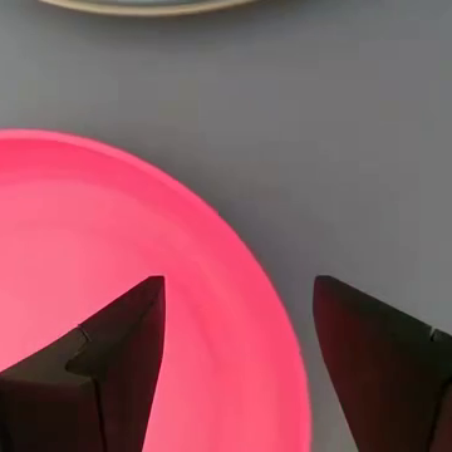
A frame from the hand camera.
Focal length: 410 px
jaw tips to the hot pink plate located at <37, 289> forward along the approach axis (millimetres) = 44
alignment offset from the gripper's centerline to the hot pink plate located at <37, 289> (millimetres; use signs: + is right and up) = (-75, -20)
